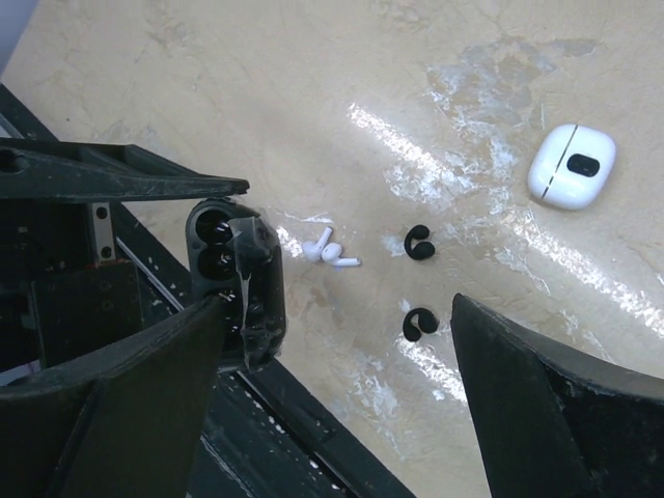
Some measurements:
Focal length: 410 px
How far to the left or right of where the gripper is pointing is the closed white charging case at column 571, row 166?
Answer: right by 14.9 centimeters
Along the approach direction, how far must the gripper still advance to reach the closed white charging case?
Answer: approximately 12.8 centimeters
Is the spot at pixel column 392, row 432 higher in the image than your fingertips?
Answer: no
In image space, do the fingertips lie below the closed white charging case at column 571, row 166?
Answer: yes
